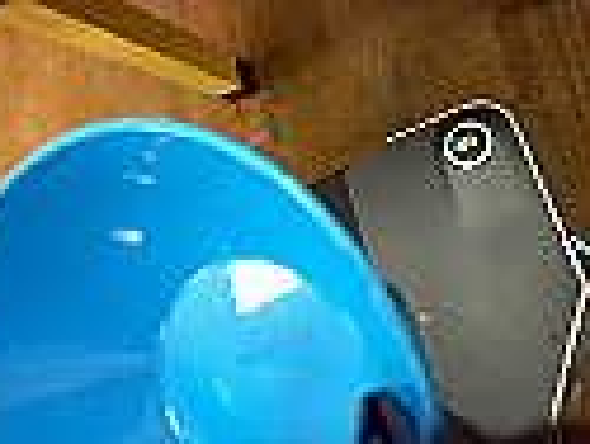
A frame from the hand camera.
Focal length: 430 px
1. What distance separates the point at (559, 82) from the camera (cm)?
roughly 66.4 cm
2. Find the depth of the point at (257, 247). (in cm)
roughly 17.7 cm
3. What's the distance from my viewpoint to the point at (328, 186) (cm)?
roughly 66.0 cm
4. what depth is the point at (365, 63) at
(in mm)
roughly 869 mm
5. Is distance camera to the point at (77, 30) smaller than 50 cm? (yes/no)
no
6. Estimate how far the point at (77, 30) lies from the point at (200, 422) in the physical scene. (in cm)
roughly 72.5 cm
